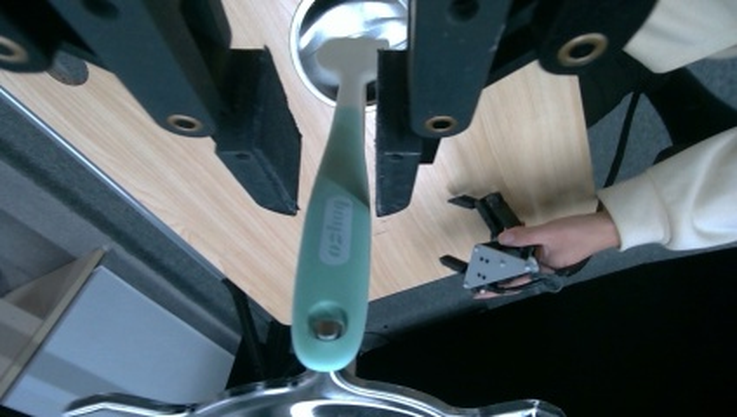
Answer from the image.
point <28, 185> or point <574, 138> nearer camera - Point <574, 138>
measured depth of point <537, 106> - 45.9 cm
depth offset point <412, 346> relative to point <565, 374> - 40.2 cm
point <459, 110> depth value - 6.5 cm
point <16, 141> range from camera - 119.1 cm
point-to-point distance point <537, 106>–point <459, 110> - 45.1 cm
